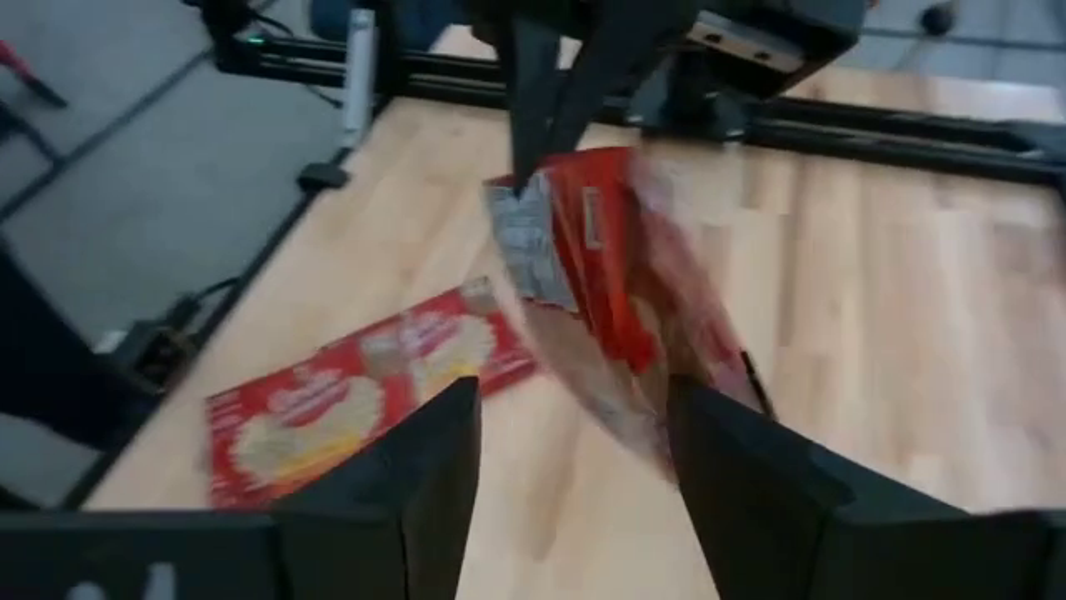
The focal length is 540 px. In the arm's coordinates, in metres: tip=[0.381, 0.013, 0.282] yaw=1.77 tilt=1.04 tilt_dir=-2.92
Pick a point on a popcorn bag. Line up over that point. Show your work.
Popcorn bag: pixel (623, 309)
Going straight down, the gripper lands: below the image
Gap right in the image ≈ 0.010 m
Gap up in the image ≈ 0.021 m
Image right, in the arm's axes = (cos(yaw), sin(yaw)) = (cos(1.77), sin(1.77)) = (-0.198, 0.980)
Image up, in the arm's axes = (-sin(yaw), cos(yaw)) = (-0.980, -0.198)
Move = gap right · image right + gap up · image up = 0.010 · (-0.198, 0.980) + 0.021 · (-0.980, -0.198) = (-0.023, 0.006) m
Target = tip + move = (0.381, 0.013) + (-0.023, 0.006) = (0.358, 0.019) m
Length of the move = √((-0.023)² + 0.006²) = 0.024 m
Lined up already (within 0.02 m)? 0.024 ≥ 0.02, so no
